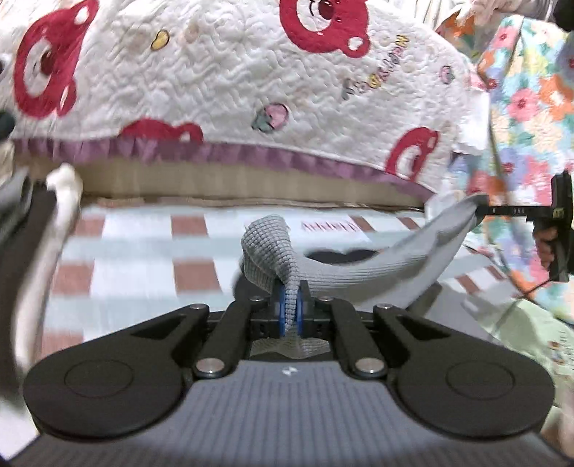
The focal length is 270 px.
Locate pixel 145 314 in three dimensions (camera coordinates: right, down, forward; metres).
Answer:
(-0.195, 0.112, 0.326)

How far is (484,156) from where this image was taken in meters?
0.732

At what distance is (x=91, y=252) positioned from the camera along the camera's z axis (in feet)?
1.214

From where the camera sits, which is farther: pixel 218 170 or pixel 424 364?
pixel 218 170

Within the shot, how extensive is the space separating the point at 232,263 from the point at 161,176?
0.255 meters

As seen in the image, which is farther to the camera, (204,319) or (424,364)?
(204,319)

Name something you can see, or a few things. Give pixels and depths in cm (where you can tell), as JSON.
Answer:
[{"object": "grey ribbed knit garment", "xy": [376, 267]}, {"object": "checked pink-and-white sheet", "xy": [139, 260], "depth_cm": 39.6}]

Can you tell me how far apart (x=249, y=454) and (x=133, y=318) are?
1.153ft

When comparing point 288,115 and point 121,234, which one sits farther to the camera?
point 288,115

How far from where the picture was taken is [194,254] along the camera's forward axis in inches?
17.52

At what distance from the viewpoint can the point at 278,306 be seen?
0.109m

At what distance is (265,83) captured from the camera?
477 mm

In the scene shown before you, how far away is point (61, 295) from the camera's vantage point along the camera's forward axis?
0.288 m

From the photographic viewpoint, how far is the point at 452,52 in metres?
0.579

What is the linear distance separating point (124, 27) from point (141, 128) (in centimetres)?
20.6

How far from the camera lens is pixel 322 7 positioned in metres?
0.422

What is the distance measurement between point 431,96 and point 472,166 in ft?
0.999

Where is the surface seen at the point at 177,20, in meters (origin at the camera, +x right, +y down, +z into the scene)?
(-0.196, -0.374, 0.341)
